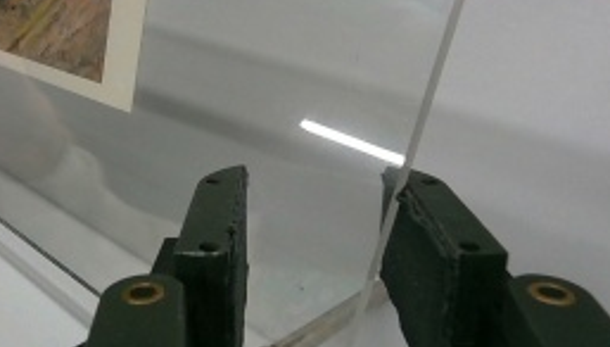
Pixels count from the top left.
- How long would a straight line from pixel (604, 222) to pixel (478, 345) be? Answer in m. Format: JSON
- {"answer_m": 0.112}
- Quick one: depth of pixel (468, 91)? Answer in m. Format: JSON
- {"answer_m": 0.211}
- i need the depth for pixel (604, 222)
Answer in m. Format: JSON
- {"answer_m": 0.166}
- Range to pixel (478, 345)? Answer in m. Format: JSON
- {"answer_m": 0.078}
